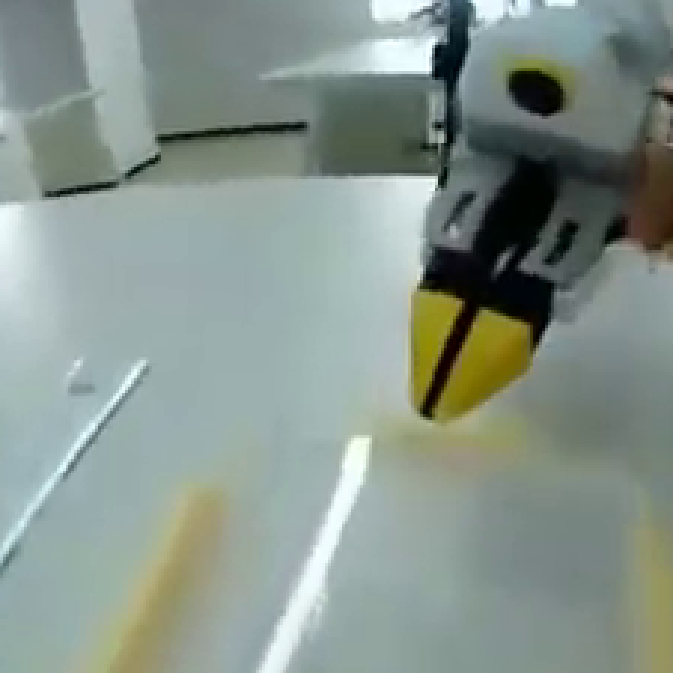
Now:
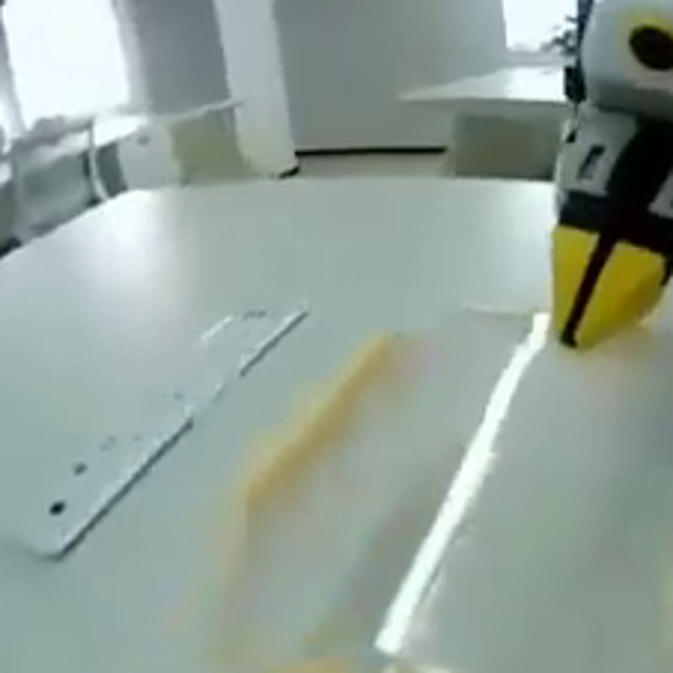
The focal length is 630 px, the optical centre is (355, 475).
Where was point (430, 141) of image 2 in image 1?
[291, 118]
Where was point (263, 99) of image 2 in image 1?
[123, 88]
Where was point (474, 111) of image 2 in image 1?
[336, 87]
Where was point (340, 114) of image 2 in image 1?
[201, 97]
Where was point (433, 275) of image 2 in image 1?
[286, 314]
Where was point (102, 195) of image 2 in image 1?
out of view
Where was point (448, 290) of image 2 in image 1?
[303, 335]
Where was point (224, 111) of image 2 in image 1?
[83, 102]
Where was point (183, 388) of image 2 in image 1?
[3, 499]
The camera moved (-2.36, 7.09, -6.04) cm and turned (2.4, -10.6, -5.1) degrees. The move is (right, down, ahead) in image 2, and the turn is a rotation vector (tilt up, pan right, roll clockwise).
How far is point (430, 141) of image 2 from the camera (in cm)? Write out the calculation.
Match in image 1: (291, 118)
Lens distortion: too large to triangulate
Depth by eye: about 433.3 cm
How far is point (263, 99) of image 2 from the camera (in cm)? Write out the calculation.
Match in image 1: (123, 88)
Lens distortion: too large to triangulate
Depth by eye: about 394.0 cm
